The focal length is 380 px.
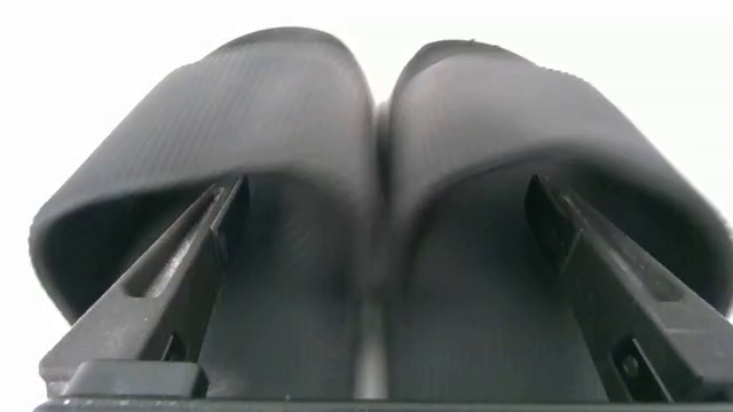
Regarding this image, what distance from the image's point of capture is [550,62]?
171 millimetres

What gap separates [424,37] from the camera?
16.2cm

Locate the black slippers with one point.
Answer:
(275,115)

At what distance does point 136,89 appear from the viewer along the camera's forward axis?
191 millimetres
